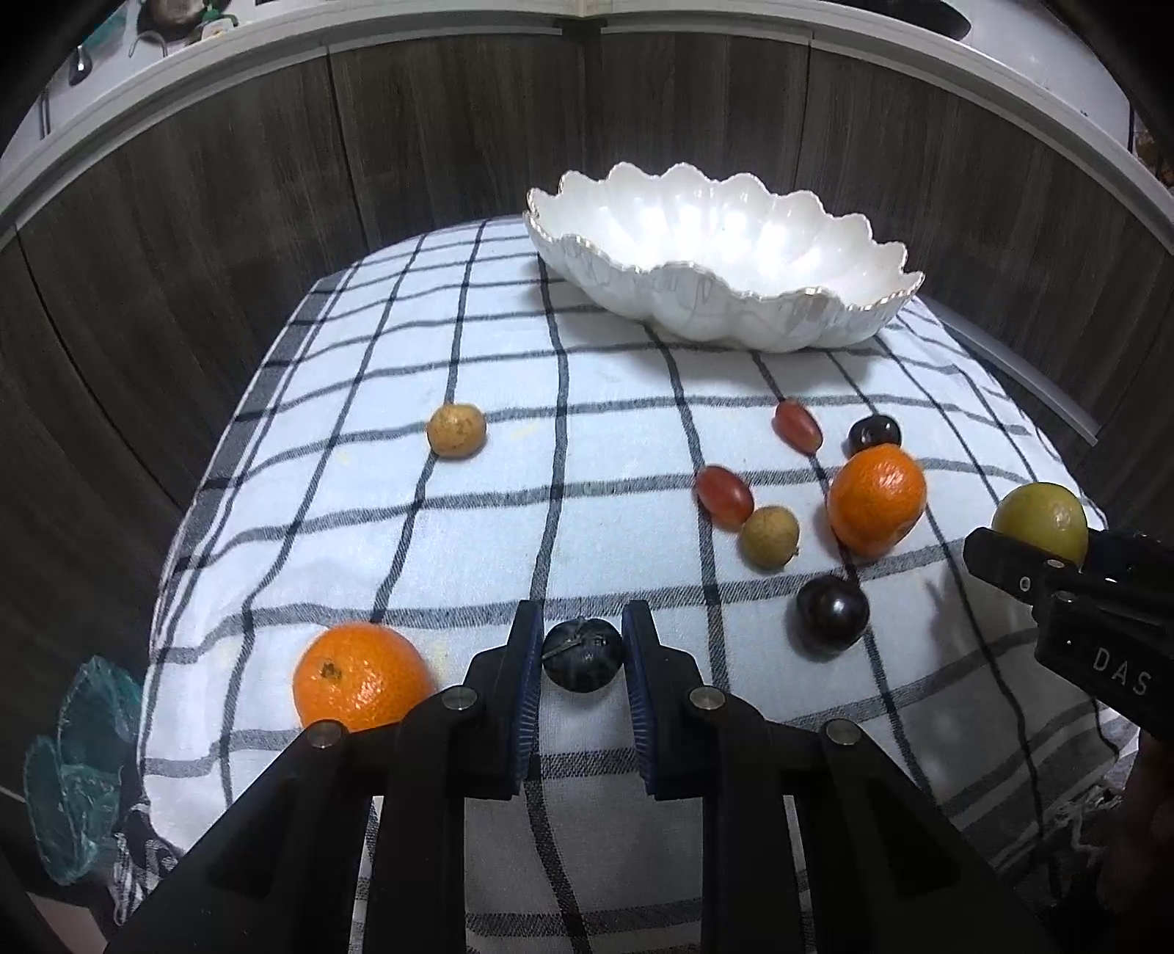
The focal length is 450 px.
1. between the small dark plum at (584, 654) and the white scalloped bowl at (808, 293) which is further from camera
The white scalloped bowl.
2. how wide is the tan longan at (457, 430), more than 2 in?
No.
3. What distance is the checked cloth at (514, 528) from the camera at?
7.1 in.
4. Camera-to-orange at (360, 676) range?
4.3 in.
